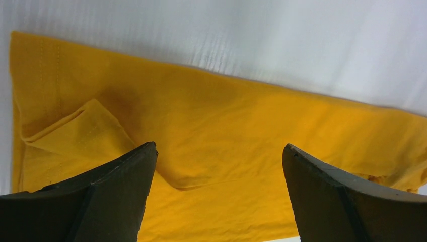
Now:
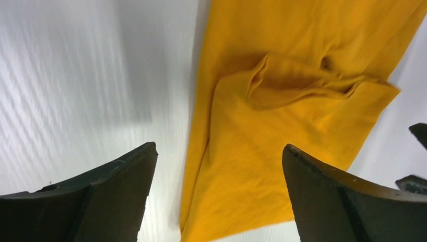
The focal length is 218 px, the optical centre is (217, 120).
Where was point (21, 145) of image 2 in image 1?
out of view
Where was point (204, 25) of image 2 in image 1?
out of view
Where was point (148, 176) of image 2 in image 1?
on the gripper
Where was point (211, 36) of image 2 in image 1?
out of view
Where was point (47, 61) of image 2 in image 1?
out of view
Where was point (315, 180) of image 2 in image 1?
on the gripper
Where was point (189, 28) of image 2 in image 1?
out of view
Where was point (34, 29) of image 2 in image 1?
out of view
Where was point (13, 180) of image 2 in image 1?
out of view
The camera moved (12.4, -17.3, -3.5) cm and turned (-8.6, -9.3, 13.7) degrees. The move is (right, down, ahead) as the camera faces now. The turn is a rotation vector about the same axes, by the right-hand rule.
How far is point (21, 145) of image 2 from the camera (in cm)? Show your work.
Match in image 1: out of view, so can't triangulate
Depth by eye ≈ 14.2 cm
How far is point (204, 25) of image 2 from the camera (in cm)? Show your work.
Match in image 1: out of view, so can't triangulate
Depth by eye ≈ 15.0 cm
